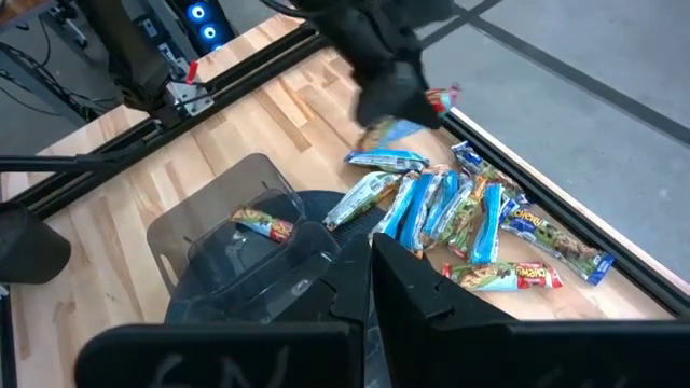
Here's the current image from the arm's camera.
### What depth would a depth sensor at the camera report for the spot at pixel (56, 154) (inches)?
27.9

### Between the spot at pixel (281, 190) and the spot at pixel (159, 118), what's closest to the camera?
spot at pixel (281, 190)

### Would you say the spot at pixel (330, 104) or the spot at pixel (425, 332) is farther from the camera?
spot at pixel (330, 104)

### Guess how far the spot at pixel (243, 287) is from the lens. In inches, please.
17.7

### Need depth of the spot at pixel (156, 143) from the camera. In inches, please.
25.9

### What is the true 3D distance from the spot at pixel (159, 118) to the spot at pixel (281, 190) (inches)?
11.5

